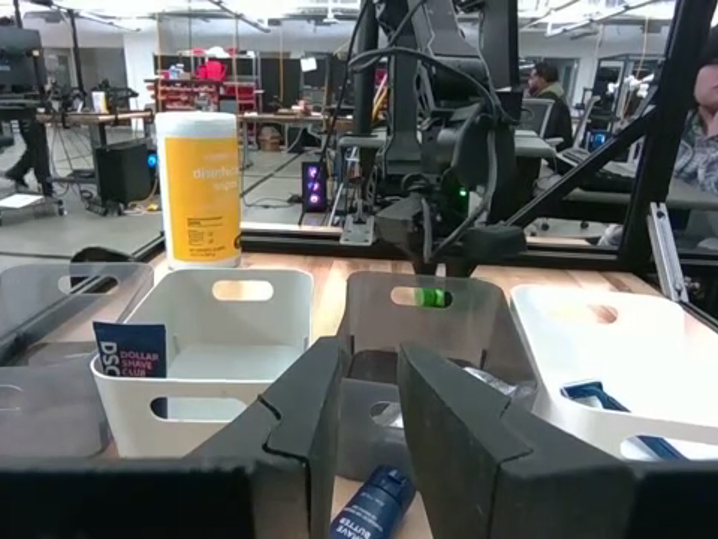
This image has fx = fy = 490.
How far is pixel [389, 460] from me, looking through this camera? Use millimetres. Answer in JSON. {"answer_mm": 316}
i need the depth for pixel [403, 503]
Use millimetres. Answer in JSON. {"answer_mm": 291}
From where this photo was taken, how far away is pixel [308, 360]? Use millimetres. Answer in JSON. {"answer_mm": 93}
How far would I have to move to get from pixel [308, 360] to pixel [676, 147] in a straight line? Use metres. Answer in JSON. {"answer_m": 0.762}
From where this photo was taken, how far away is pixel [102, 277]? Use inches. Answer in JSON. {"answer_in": 18.6}
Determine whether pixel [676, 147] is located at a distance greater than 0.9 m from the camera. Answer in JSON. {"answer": false}
